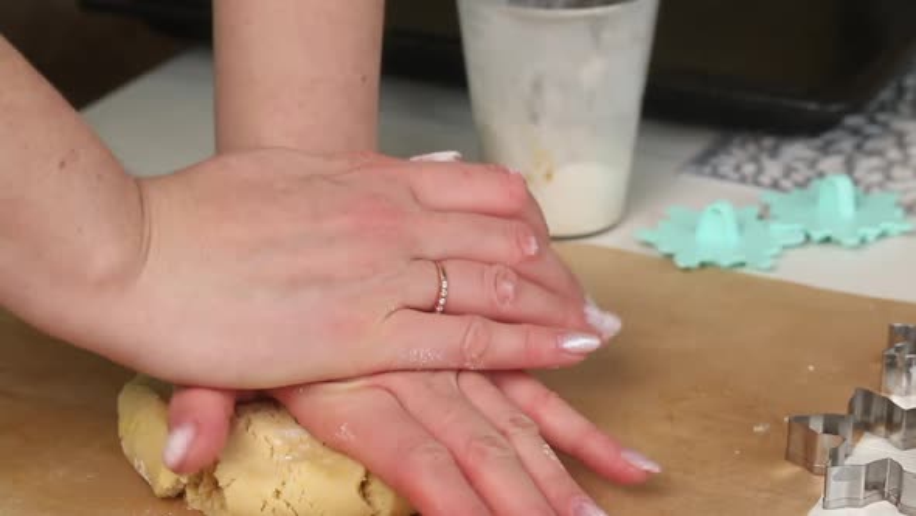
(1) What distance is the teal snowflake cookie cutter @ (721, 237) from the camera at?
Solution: 81.8 cm
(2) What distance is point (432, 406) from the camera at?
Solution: 65.2 cm
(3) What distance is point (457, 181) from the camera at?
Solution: 69.2 cm
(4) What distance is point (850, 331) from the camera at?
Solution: 75.2 cm
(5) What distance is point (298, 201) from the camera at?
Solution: 66.1 cm
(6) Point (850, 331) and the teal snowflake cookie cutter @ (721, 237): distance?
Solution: 8.3 cm
